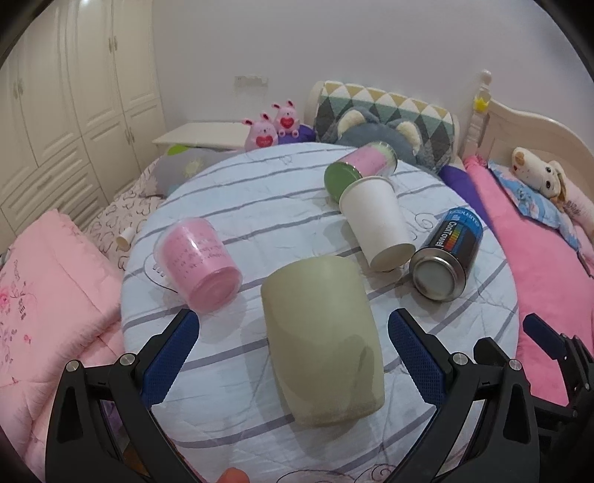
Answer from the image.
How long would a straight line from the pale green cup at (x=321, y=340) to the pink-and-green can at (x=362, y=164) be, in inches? 9.2 in
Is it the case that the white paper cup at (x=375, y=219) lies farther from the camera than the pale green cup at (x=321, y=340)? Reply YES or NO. YES
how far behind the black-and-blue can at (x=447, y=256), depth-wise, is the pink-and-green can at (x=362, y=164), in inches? 4.2 in
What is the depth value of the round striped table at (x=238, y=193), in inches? 12.7 in
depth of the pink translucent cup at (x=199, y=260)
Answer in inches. 6.7 in
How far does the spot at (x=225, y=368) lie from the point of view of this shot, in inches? 6.2 in
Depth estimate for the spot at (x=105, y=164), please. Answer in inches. 46.5 in
